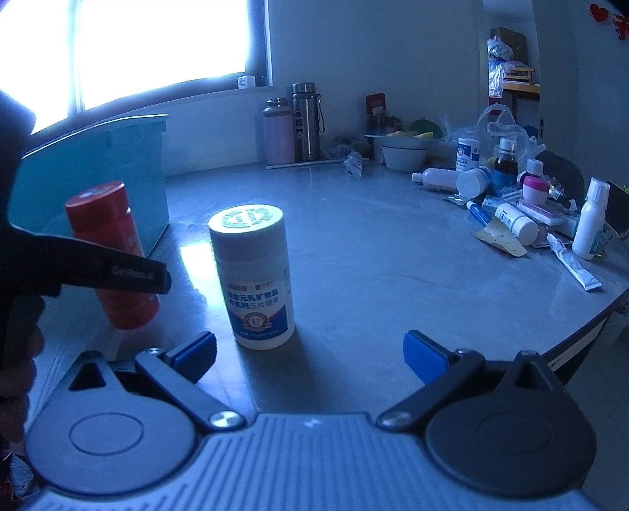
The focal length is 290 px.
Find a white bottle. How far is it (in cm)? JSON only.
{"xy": [252, 274], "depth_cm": 16.8}
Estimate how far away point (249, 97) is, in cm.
75.7
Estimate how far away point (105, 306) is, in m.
0.177
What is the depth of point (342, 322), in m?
0.223
